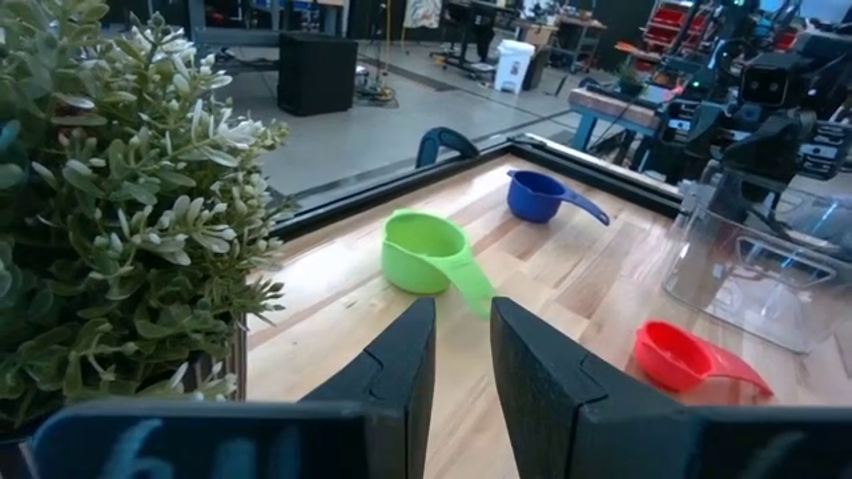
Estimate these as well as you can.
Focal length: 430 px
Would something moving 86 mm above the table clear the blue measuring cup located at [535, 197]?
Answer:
yes
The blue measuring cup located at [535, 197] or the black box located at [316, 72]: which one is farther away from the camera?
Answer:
the black box
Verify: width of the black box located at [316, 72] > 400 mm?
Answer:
yes
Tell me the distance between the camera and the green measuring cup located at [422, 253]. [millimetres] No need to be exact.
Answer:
427 mm
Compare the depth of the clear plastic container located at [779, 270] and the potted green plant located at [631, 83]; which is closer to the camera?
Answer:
the clear plastic container
